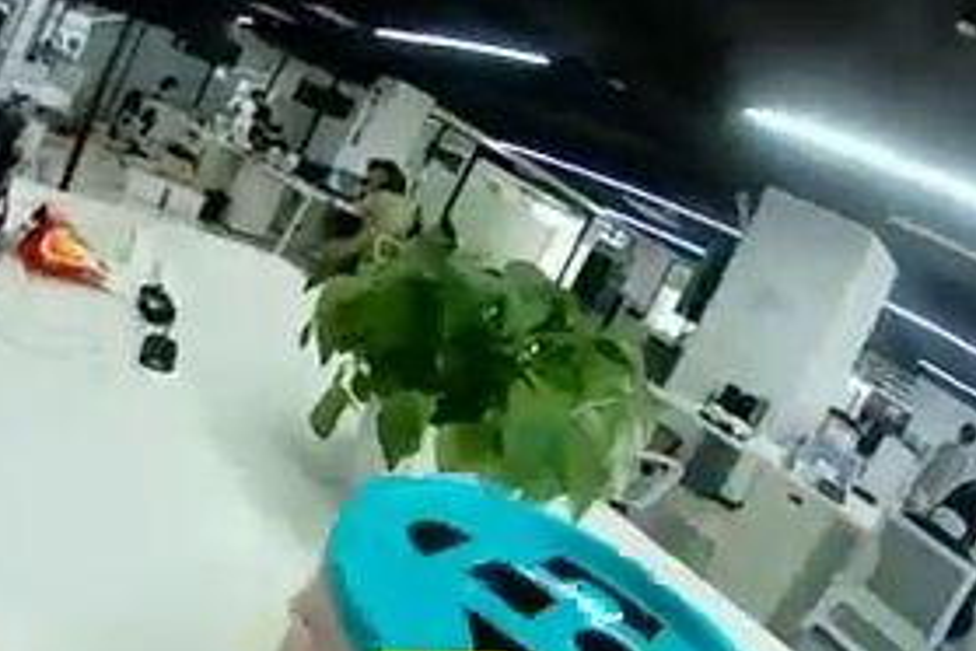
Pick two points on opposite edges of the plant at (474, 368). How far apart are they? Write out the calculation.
Real size ≈ 33.7 cm
Opposite edges: (316, 315), (641, 424)
Apparent size = √((641 - 316)² + (424 - 315)²) = 343 px
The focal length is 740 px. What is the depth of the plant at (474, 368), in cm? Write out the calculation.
Distance from the camera = focal length × real size / apparent size = 740 × 33.7 / 343 = 72.7 cm
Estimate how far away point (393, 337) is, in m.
0.666
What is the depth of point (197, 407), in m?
0.807
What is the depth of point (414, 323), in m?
0.652
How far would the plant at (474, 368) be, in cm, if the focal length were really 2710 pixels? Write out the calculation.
Distance from the camera = focal length × real size / apparent size = 2710 × 33.7 / 343 = 266.3 cm
